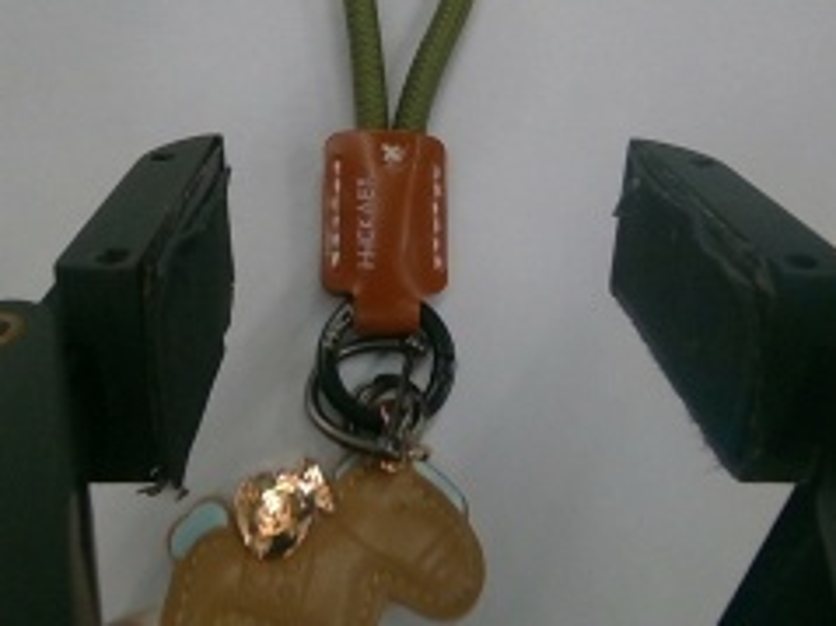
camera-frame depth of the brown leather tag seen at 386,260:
6.0 inches
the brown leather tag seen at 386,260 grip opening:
1.0 inches
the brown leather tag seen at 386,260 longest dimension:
1.6 inches
